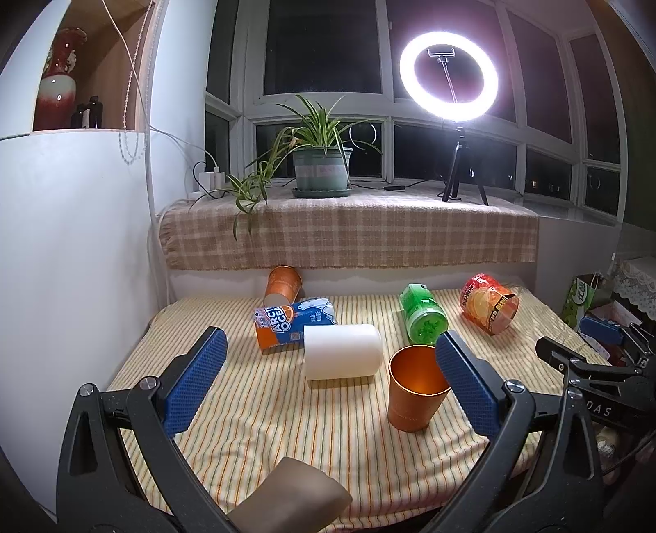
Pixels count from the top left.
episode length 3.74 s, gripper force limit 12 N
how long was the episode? 3.74 s
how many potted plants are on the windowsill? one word One
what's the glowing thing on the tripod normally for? It's normally used to light a subject evenly for photos or video.
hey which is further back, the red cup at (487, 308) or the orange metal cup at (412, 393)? the red cup
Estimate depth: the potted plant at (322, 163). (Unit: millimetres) 533 mm
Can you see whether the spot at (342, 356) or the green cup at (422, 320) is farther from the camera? the green cup
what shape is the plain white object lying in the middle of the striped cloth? It's a cylinder.
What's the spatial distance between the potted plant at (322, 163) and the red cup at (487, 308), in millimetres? 442 mm
